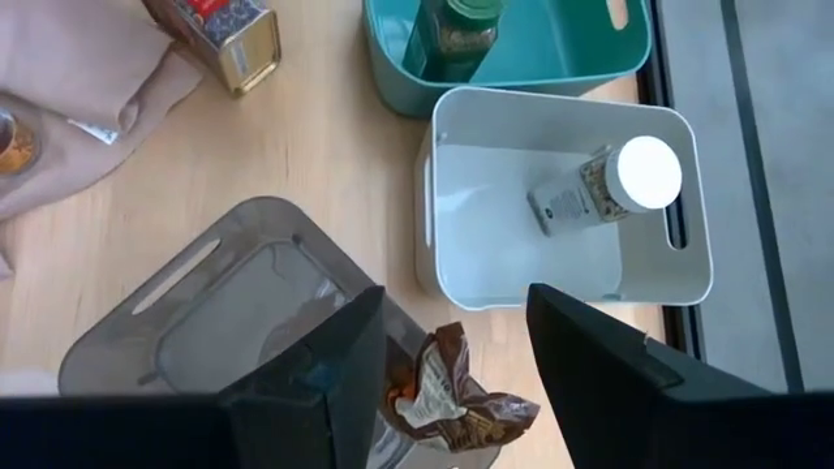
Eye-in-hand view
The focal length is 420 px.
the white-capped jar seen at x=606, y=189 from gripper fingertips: 20 cm
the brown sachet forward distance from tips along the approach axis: 9 cm
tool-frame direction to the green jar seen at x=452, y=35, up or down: up
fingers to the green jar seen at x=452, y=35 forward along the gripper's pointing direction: 19 cm
